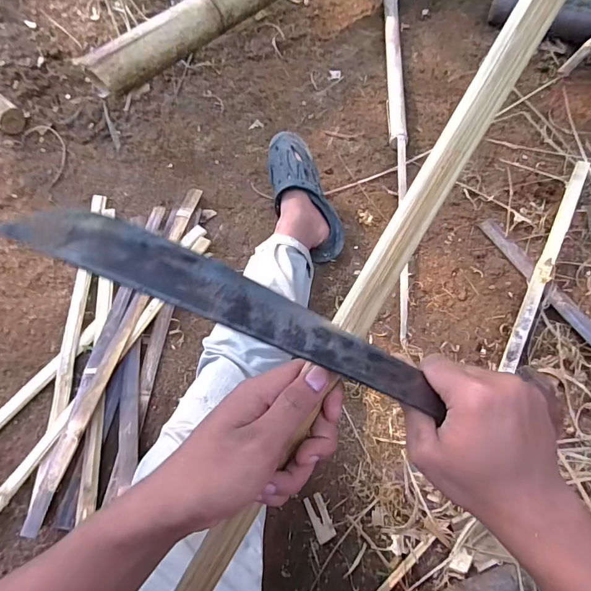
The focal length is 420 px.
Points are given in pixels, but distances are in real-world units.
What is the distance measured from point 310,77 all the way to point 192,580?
1148 millimetres

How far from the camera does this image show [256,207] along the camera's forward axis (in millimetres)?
971

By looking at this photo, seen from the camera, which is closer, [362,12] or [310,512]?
[310,512]

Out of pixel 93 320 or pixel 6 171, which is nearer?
pixel 93 320

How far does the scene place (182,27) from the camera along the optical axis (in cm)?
98.5

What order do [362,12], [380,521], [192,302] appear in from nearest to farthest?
1. [192,302]
2. [380,521]
3. [362,12]

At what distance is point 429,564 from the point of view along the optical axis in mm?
604

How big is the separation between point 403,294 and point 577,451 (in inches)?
16.13

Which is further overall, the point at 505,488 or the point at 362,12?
the point at 362,12

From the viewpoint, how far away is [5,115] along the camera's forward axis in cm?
107.3

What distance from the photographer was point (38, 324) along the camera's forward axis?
86.0cm

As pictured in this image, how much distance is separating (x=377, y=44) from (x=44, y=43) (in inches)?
33.76

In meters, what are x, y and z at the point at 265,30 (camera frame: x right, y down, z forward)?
(-0.071, -0.697, 1.227)

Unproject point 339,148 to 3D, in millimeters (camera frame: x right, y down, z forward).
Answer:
(110, -335, 1021)

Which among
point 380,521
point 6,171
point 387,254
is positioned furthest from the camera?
point 6,171

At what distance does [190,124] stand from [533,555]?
110.8cm

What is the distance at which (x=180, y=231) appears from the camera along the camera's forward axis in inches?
36.98

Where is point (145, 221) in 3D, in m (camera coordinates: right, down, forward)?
(-0.313, -0.148, 0.938)

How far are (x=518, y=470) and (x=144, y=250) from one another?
240 millimetres

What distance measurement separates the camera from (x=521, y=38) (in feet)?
0.81

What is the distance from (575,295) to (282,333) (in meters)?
0.81

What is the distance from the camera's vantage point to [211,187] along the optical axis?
3.303ft

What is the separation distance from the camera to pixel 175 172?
1032 millimetres
